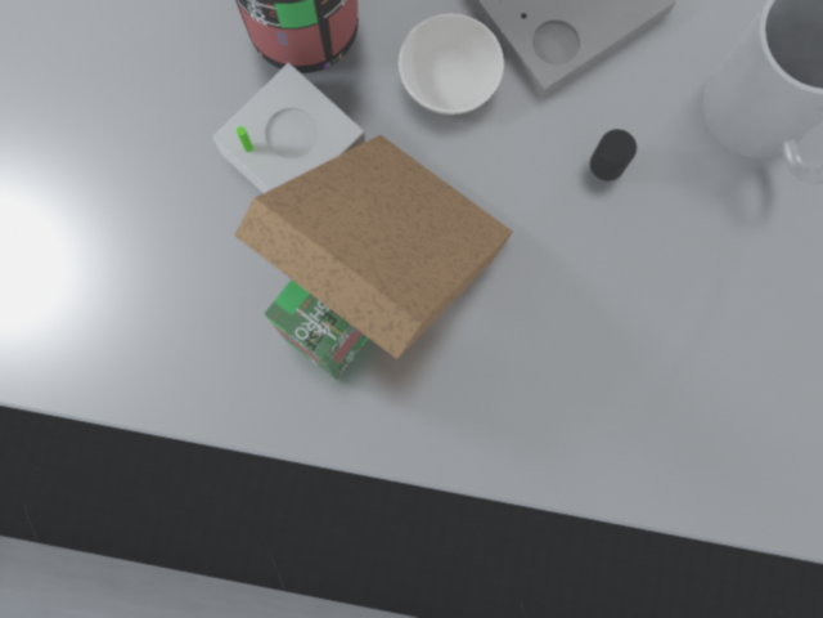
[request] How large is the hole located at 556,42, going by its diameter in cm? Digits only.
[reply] 3.2
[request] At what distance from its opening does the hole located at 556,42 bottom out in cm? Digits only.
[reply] 0.6
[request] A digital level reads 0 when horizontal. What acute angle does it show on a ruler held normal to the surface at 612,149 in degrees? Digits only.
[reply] 90
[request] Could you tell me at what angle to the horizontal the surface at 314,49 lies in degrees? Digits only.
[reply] 89
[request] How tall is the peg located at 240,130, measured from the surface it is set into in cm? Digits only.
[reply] 3.2
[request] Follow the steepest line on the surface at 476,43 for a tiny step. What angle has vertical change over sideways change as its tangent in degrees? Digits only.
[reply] 55
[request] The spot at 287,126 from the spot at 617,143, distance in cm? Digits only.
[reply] 21.1
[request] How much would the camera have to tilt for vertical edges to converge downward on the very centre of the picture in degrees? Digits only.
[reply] 10
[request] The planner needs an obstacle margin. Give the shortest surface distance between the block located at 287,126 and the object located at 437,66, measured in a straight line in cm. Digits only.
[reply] 4.2
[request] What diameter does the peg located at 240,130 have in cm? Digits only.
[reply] 0.6
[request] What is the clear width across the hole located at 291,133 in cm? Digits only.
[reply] 3.4
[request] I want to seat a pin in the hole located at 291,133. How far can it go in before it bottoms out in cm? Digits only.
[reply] 0.3
